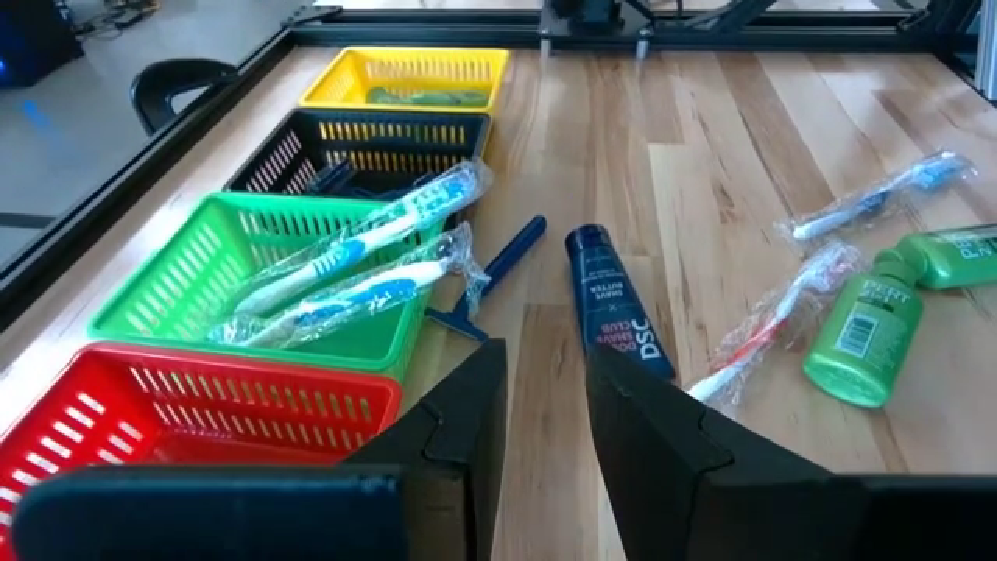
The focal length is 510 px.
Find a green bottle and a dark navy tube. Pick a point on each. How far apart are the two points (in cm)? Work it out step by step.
Green bottle: pixel (852, 363), depth ≈ 24.1 cm
Dark navy tube: pixel (614, 324), depth ≈ 27.8 cm
Difference across the image ≈ 10.8 cm
Depth difference = 27.8 − 24.1 = 3.7 cm
Total distance = √(difference across the image² + depth difference²) = √(10.8² + 3.7²) = 11.4 cm
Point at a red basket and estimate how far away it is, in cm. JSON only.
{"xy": [144, 404], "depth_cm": 24.0}
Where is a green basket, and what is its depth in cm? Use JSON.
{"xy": [243, 231], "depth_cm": 31.5}
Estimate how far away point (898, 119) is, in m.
0.447
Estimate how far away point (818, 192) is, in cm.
37.7
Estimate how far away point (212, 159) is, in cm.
44.1
